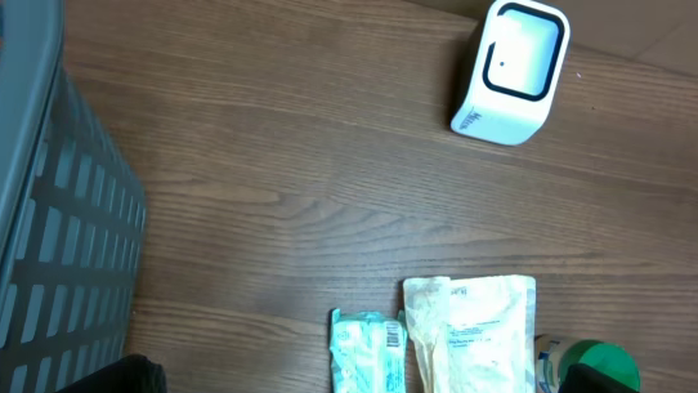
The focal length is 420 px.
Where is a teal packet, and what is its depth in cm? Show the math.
Position in the image: (370, 335)
Opposite edges: (332, 377), (403, 377)
Span in the image = 403 - 332 = 71 px
Physical span ~ 6.7 cm
Distance = focal length * physical span / span in the image = 420 * 6.7 / 71 = 39.6 cm
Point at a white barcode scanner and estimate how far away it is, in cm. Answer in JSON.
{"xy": [509, 72], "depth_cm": 41.6}
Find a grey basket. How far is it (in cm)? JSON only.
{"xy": [45, 195], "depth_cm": 18.4}
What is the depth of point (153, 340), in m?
0.390
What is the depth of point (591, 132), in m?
0.505
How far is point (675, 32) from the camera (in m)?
0.476
